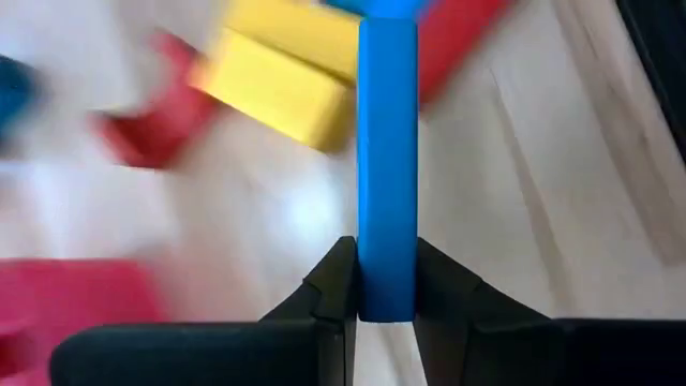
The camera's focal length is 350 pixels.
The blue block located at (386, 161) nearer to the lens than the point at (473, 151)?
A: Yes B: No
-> A
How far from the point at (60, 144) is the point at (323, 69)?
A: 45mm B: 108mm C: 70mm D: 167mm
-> D
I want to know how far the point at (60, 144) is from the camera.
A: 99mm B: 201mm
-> B
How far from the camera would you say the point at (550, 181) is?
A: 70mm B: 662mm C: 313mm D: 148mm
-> D
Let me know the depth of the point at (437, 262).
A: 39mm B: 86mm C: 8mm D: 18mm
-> B
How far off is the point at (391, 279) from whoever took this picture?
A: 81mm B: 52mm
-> A
